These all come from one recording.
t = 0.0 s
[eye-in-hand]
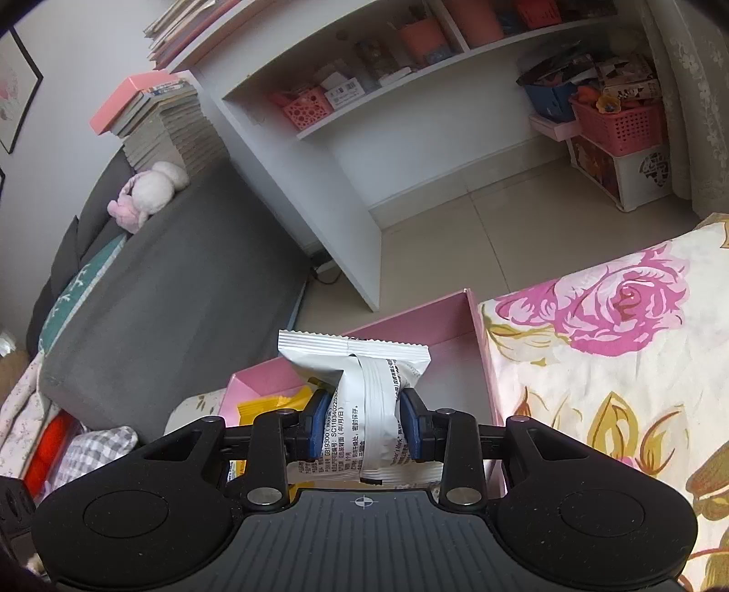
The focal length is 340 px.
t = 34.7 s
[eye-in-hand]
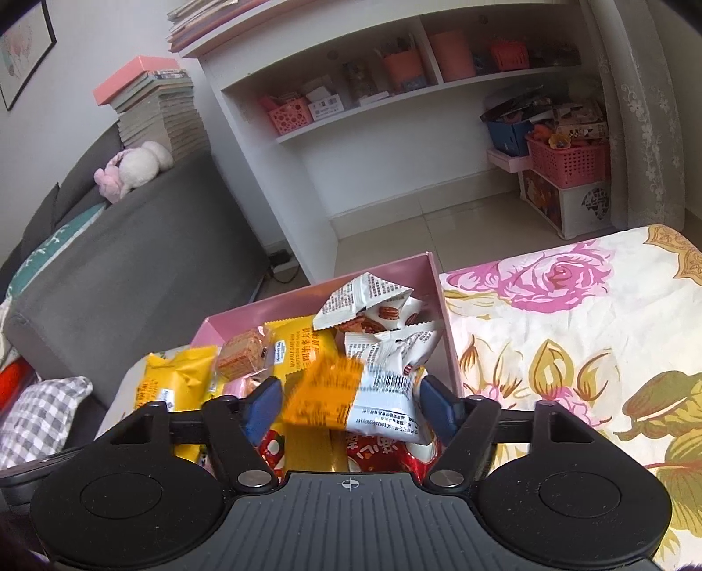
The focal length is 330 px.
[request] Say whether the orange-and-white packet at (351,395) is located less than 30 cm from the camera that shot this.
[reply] Yes
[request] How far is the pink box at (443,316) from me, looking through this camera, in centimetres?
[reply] Approx. 21.1 cm
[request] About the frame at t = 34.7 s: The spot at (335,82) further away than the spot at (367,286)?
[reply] Yes
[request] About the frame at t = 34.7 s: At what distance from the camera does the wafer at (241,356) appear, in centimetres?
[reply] Approx. 24.2 cm
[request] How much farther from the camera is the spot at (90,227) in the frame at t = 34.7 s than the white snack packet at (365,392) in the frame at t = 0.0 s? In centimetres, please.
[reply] 36.4 cm
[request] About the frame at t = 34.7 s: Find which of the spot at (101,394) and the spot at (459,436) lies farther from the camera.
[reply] The spot at (101,394)
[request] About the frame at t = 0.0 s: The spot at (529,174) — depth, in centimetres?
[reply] Approx. 93.8 cm
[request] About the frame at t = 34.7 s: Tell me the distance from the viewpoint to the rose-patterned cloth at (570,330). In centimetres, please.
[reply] Approx. 21.2 cm
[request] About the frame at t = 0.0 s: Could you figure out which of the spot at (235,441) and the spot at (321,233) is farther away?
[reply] The spot at (321,233)
